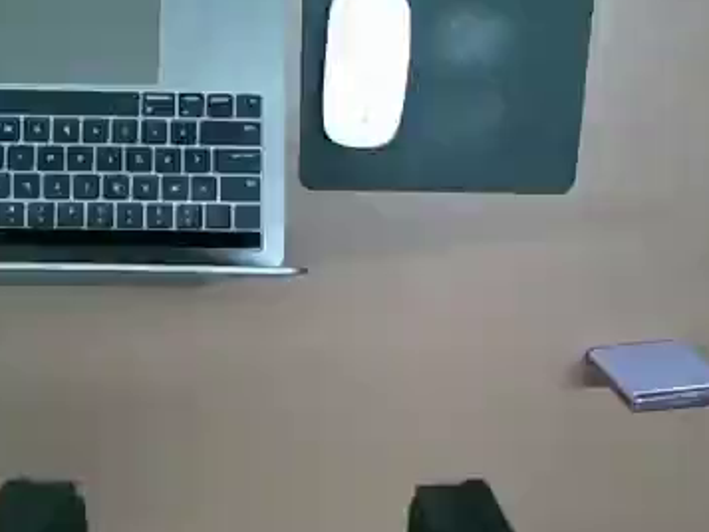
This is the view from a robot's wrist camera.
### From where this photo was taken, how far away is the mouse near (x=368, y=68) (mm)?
Close to 531 millimetres.

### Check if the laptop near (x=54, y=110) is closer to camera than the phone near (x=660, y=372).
yes

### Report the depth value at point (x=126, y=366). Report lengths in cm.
Around 59.7 centimetres.

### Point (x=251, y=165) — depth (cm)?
49.7 centimetres, roughly.

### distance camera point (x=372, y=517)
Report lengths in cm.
It's 65.6 centimetres away.

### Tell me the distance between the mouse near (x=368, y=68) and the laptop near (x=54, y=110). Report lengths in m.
0.212 metres

